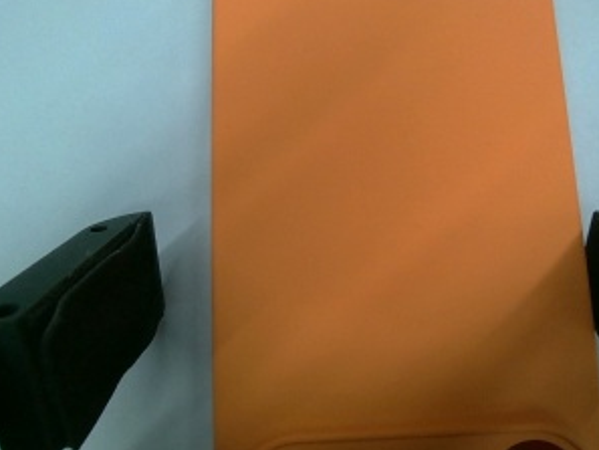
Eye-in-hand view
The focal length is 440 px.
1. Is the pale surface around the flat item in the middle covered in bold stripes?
No, the surface is plain.
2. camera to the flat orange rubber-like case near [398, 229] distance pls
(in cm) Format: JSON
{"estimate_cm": 7.9}
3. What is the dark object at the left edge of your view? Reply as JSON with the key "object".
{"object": "black gripper finger"}
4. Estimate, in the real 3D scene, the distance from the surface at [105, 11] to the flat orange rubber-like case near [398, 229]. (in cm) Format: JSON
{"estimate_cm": 9.1}
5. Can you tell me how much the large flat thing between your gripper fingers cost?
I can't tell its price from this photo.
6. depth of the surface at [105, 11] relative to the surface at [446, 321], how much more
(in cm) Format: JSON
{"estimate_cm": 3.7}
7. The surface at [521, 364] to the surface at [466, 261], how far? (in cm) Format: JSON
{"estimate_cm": 2.1}
